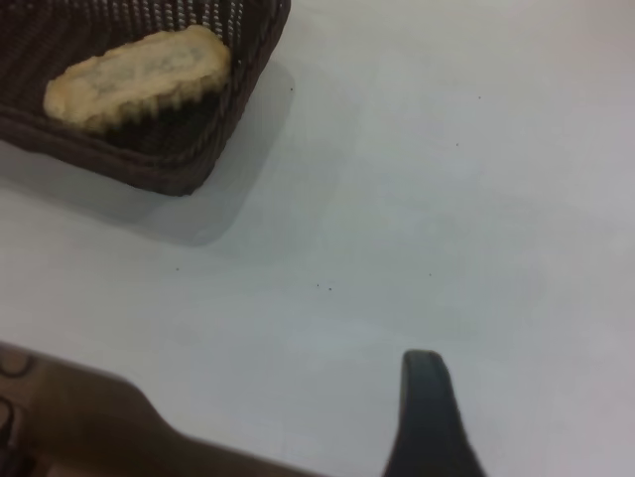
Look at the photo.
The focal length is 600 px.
**Question:** How far does the camera sit from the basket located at 199,149? No need to be exact.
**Answer:** about 388 mm

**Question:** How far does the camera sit from the bread located at 140,75? No need to be exact.
**Answer:** about 456 mm

**Question:** How far does the camera sit from point 300,397? No need to be exact.
**Answer:** about 417 mm

**Question:** How far does the camera sit from point 376,171? No need to be exact.
**Answer:** about 503 mm

